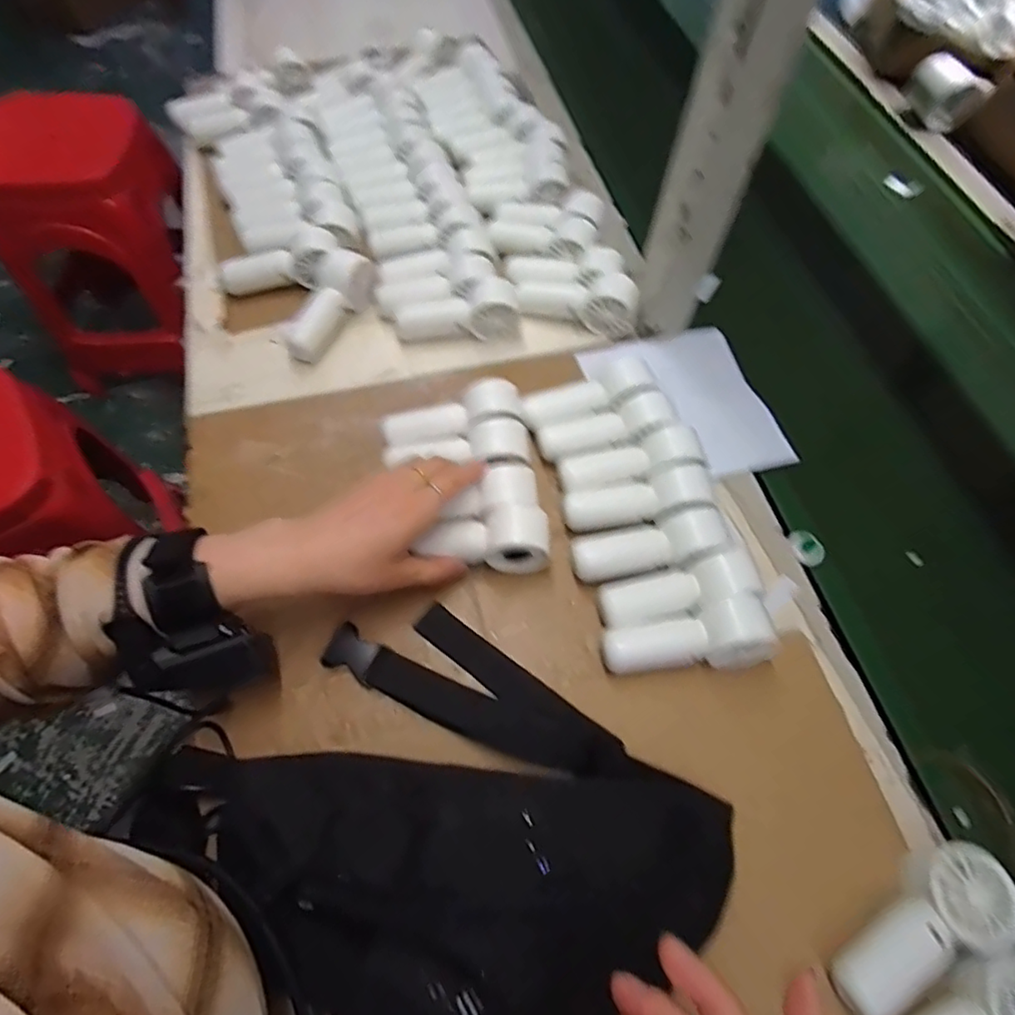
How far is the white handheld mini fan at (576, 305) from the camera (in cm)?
53.9
